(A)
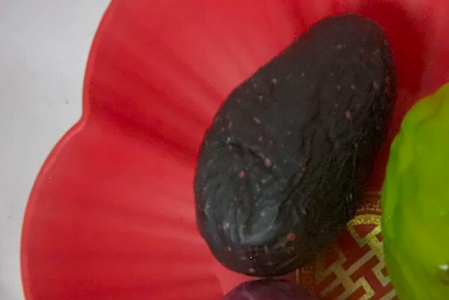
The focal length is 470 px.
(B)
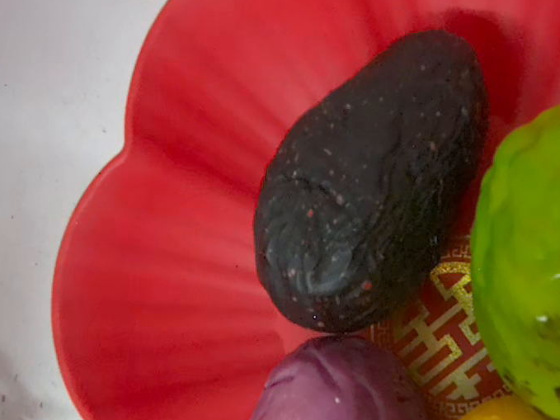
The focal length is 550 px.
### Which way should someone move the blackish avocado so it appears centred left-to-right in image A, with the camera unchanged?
left

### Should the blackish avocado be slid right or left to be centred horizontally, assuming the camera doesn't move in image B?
left

